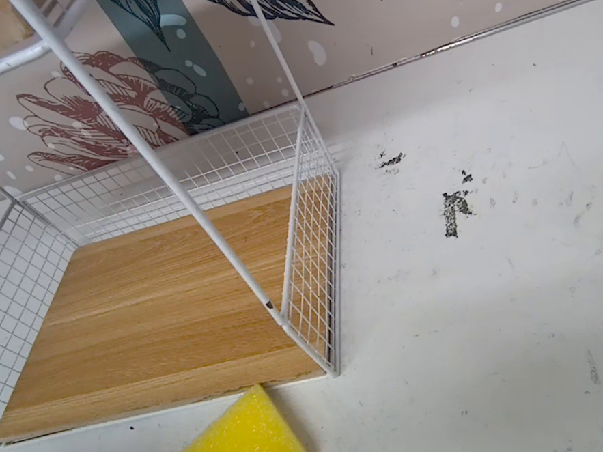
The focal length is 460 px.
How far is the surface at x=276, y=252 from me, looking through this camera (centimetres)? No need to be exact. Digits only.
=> 41
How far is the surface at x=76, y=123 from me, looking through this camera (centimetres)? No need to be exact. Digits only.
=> 67
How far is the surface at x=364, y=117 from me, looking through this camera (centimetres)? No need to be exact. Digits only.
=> 49
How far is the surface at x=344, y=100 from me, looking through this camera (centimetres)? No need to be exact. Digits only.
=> 53
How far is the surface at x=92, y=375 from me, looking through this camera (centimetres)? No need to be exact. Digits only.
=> 42
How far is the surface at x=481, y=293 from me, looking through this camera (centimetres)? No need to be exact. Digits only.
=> 31
